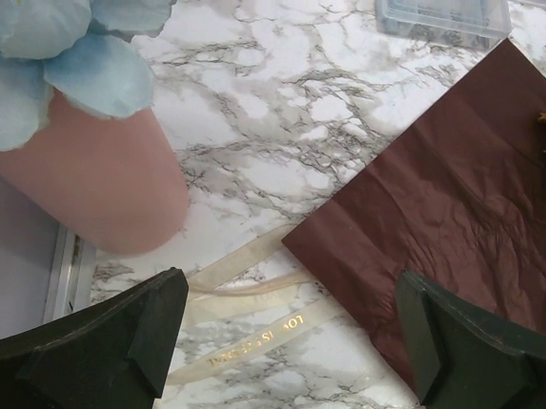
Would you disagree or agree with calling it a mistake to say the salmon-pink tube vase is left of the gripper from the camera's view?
Disagree

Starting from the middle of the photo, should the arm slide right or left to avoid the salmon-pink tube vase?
Right

